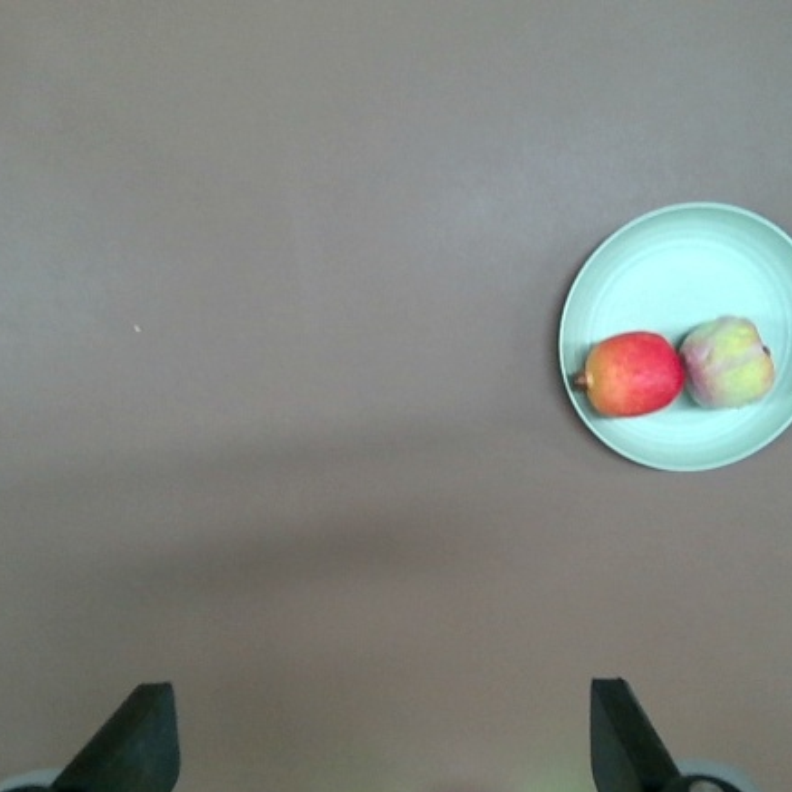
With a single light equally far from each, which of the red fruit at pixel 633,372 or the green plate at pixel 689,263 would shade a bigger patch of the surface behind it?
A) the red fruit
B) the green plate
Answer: B
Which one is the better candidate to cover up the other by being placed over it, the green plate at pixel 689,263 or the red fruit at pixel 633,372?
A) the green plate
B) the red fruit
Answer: A
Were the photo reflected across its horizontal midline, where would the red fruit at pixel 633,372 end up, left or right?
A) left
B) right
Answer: B
